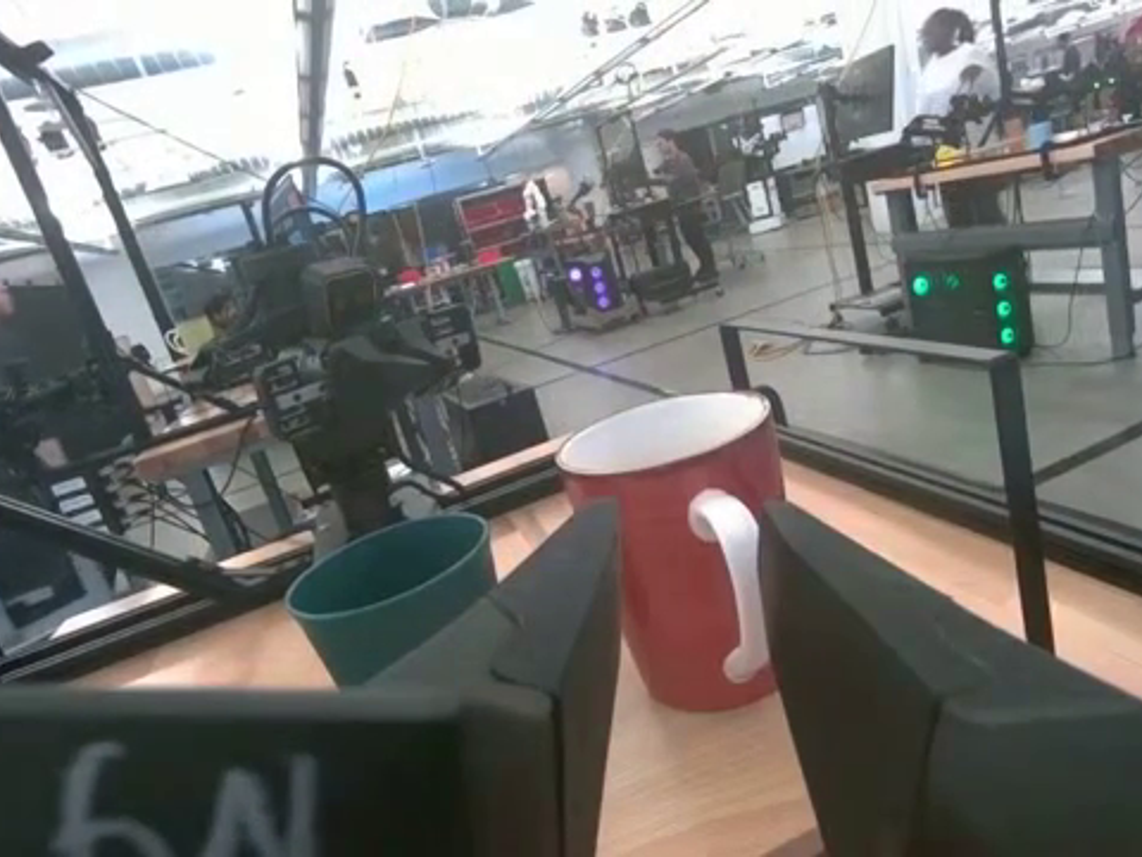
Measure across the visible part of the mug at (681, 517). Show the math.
Real size ≈ 14.0 cm
Edge pixels: (656, 403), (724, 708)
Size in the image = √((724 - 656)² + (708 - 403)²) = 312 px
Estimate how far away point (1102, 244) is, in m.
3.039
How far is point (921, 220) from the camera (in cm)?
386.1
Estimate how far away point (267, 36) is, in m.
4.539
